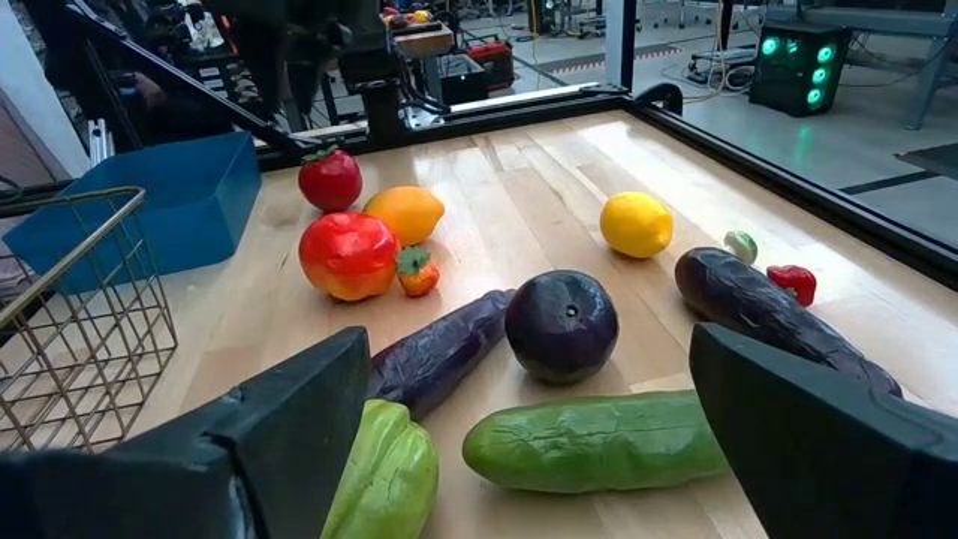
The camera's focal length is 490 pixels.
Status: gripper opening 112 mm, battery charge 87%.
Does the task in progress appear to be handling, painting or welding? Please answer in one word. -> Handling
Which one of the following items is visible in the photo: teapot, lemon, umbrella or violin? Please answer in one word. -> Lemon
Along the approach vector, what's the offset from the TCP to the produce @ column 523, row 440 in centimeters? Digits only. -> 8.6
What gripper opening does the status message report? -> The reported gripper opening is 112 mm.
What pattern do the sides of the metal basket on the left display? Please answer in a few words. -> An open wire grid
